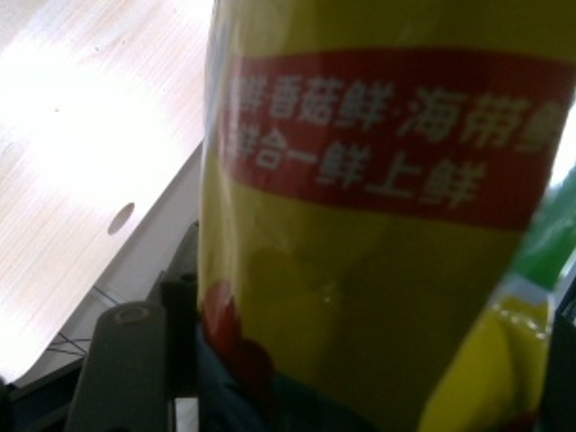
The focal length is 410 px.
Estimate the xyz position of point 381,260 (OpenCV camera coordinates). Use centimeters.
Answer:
(1.2, 0.6, 5.6)

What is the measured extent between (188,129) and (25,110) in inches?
12.06

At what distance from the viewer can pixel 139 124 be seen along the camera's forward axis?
39.5cm

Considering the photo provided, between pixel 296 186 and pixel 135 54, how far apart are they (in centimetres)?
30.5

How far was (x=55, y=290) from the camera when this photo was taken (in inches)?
18.28

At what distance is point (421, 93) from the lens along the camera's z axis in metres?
0.05

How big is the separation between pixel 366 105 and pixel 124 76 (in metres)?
0.31

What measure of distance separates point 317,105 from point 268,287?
2.7cm

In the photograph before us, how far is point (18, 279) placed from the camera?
1.191ft

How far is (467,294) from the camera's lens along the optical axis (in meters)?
0.06

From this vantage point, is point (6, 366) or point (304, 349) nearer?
point (304, 349)

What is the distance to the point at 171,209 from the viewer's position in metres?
1.63

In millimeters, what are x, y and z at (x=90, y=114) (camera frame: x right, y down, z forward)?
(-150, -77, 304)

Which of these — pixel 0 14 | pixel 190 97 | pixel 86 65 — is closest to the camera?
pixel 0 14

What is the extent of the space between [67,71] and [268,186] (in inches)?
9.82

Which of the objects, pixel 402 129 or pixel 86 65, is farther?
pixel 86 65

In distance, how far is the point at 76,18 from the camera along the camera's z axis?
0.759 feet

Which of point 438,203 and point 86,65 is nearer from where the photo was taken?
point 438,203

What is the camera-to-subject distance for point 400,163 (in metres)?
0.05

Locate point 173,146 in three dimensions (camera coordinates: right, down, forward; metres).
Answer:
(-0.149, -0.090, 0.527)

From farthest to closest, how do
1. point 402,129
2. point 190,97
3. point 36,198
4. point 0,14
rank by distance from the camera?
point 190,97
point 36,198
point 0,14
point 402,129

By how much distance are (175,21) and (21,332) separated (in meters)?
0.38

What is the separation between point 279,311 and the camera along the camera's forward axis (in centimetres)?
6.2
